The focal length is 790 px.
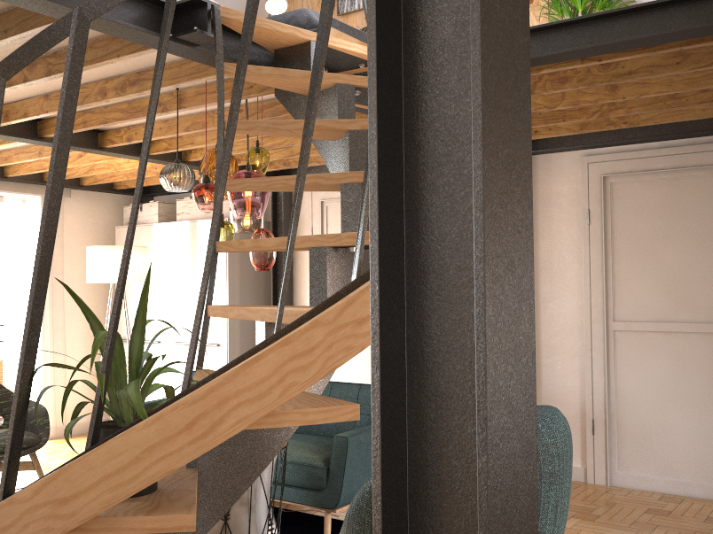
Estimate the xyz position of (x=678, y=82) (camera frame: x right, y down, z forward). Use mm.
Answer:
(1641, -940, 4040)

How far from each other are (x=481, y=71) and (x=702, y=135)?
4.84 meters

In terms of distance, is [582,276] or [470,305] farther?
[582,276]

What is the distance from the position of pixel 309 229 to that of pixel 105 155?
6.65ft

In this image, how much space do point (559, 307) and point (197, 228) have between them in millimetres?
3219

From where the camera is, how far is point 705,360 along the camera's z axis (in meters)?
5.16

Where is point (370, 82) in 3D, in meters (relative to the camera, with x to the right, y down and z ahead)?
(0.02, -0.20, 0.87)

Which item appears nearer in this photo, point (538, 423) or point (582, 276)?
point (538, 423)

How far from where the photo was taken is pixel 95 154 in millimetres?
6068

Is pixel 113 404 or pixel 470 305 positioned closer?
pixel 470 305

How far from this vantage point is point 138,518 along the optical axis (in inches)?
69.8

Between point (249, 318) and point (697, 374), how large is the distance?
379 centimetres

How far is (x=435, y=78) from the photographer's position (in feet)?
2.91

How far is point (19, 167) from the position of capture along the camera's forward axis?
6647 millimetres

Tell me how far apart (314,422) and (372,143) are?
114 cm

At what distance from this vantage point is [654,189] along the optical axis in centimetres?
535

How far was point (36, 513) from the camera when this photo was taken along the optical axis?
1756 mm

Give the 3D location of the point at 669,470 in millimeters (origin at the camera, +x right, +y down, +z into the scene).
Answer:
(2071, 1352, 5277)

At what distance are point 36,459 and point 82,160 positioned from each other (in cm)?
237

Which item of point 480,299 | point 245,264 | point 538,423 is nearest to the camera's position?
point 480,299

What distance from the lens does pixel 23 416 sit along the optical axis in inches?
73.1

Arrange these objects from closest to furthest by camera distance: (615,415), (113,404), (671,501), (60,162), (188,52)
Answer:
(60,162)
(113,404)
(188,52)
(671,501)
(615,415)

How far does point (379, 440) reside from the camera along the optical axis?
0.86 m
